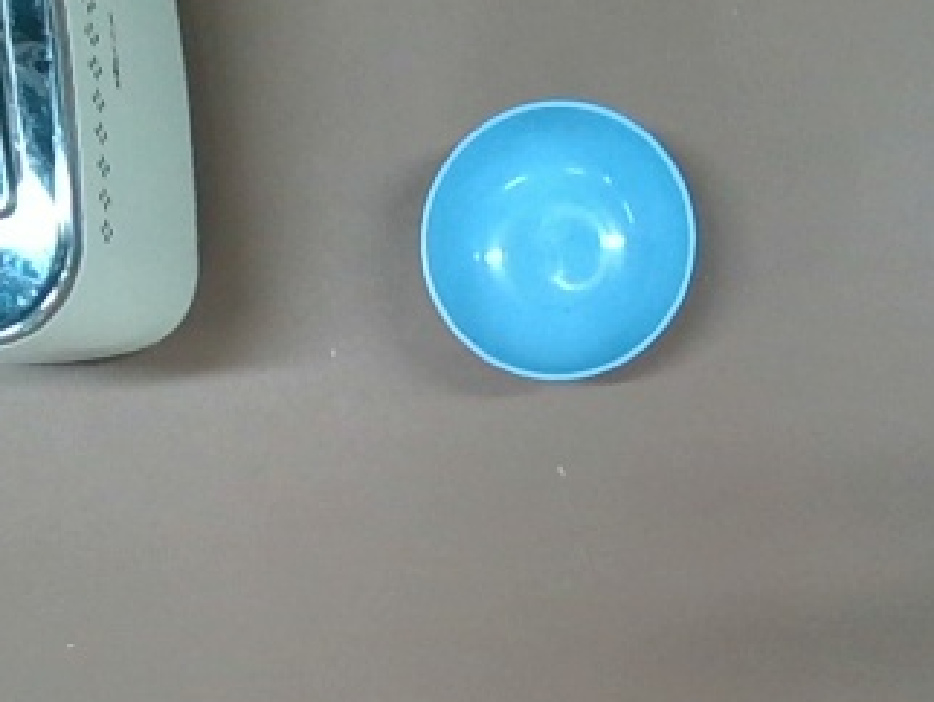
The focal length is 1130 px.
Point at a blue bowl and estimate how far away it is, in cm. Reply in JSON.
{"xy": [558, 227], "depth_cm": 58.9}
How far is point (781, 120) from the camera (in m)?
0.594
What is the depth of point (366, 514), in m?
0.628
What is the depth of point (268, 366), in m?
0.619
